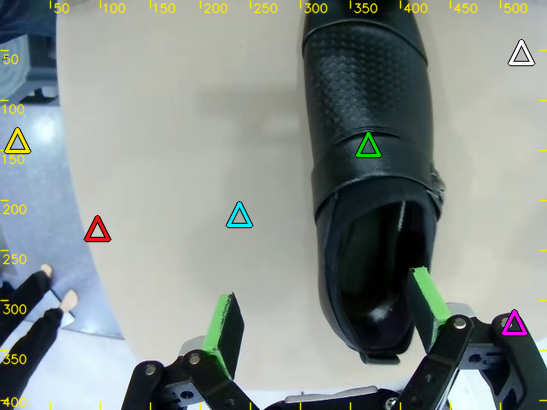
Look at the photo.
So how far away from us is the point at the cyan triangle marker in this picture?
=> The camera is 9.7in from the point at the cyan triangle marker.
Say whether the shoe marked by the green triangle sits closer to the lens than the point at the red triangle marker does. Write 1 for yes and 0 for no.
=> 1
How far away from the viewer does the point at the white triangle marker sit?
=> Maybe 7.4in.
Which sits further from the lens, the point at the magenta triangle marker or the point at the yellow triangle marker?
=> That would be the point at the yellow triangle marker.
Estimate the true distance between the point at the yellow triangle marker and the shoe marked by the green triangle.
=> Straight line: 67.4in.
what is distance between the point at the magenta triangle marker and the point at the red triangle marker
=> 12.0in
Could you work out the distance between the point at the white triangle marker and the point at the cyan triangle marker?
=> Approximately 11.5in.
